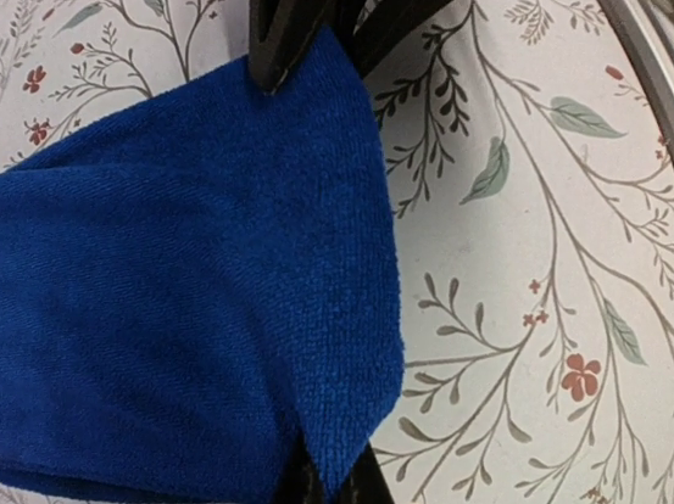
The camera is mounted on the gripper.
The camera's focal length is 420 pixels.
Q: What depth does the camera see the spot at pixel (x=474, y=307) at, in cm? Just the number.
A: 12.7
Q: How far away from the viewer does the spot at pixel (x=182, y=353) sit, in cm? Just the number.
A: 12.2
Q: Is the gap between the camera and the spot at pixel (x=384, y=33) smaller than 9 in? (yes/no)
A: yes
